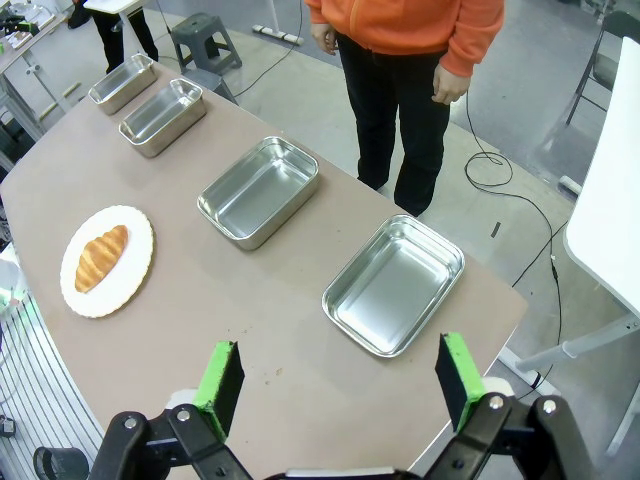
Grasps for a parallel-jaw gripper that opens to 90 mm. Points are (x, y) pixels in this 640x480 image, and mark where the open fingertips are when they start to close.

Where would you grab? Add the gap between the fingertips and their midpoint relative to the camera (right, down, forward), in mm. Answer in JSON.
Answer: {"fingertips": [[356, 244], [386, 259]], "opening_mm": 50, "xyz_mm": [73, 6, 516]}

